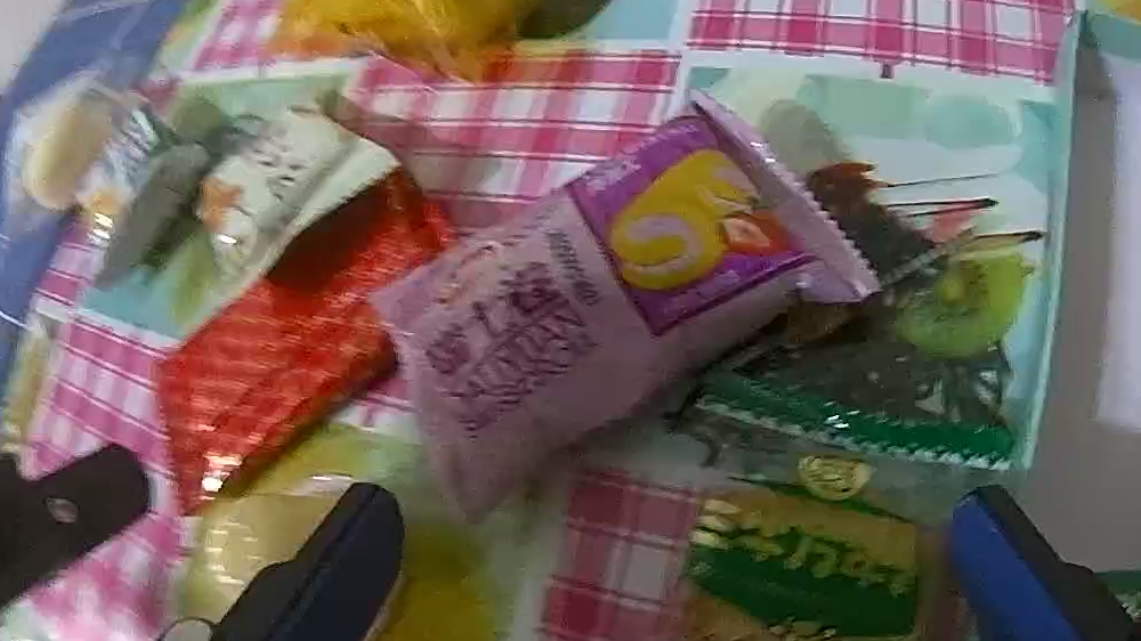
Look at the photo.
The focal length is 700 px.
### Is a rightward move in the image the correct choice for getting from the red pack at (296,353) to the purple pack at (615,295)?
yes

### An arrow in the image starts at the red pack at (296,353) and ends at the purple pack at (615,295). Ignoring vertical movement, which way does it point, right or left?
right

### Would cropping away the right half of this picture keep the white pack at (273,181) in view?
yes

